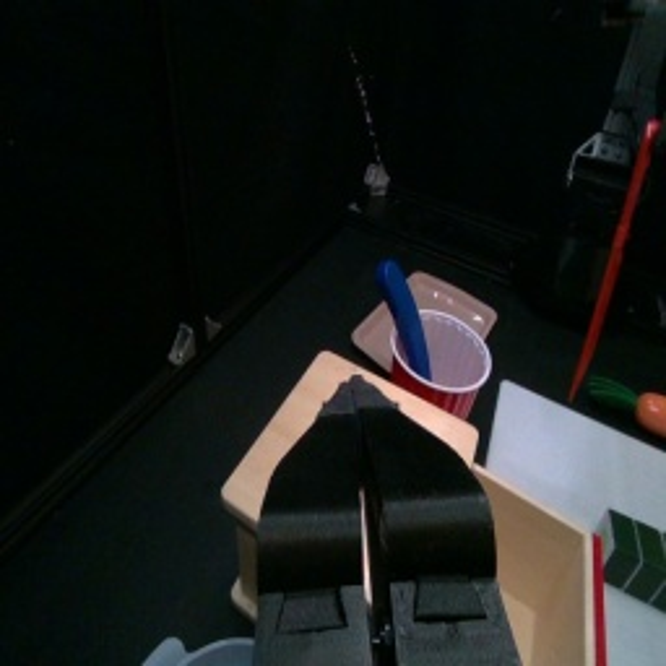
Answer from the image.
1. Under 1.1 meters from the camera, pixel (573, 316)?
Yes
